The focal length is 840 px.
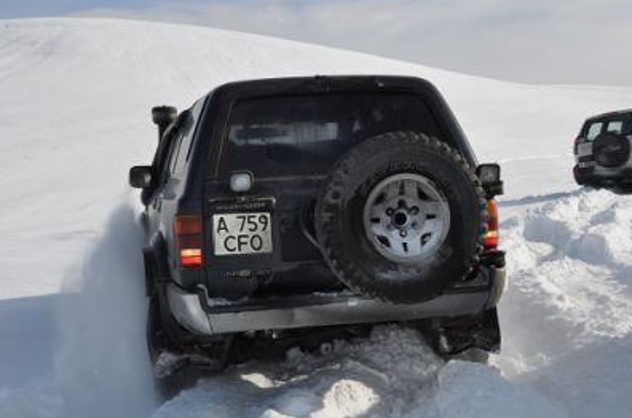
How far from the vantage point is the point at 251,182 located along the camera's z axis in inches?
159

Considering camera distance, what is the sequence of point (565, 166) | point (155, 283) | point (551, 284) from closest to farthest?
point (155, 283) → point (551, 284) → point (565, 166)

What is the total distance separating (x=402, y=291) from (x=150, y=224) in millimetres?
2458

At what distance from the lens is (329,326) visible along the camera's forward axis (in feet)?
14.4

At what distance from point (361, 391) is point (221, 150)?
4.54 ft

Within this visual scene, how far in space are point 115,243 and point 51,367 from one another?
1457mm

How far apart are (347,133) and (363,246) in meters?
0.82

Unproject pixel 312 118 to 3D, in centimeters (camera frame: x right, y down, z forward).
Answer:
(-2, -46, 435)

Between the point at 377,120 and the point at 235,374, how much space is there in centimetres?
166

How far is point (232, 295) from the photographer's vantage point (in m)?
4.06

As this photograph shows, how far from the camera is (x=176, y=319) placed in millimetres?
4292

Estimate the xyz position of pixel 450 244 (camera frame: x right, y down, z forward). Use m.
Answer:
(0.61, 0.16, 3.83)

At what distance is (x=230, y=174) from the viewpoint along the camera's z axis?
160 inches

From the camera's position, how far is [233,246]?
4.05 metres

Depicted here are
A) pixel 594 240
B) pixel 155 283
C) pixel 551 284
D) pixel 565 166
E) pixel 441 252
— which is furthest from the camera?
pixel 565 166

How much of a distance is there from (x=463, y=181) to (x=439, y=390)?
99 cm

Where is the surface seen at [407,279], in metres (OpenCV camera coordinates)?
(0.41, 0.32, 3.77)

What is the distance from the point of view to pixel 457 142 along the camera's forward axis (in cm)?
444

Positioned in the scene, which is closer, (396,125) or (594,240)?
(396,125)

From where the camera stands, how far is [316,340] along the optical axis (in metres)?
4.59

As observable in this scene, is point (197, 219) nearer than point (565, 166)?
Yes

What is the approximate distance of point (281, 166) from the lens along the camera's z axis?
13.7 ft
